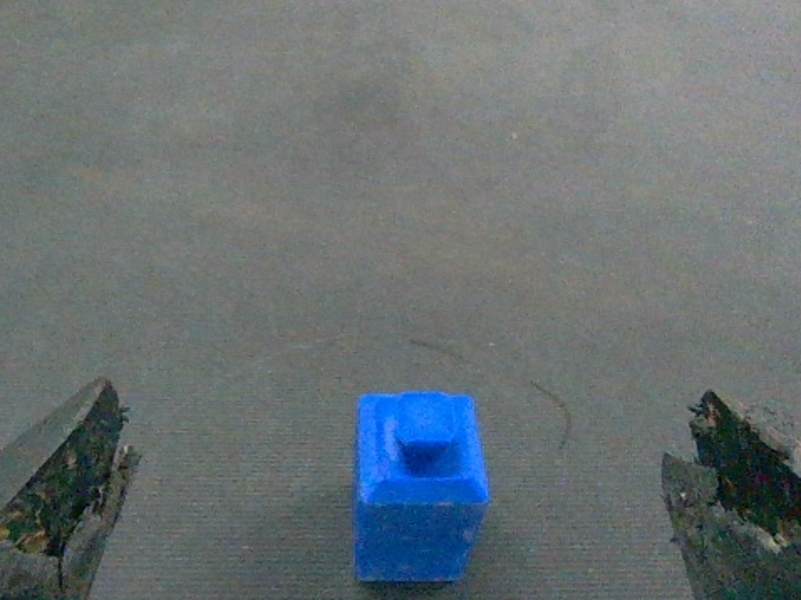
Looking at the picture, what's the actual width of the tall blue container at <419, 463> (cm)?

4.7 centimetres

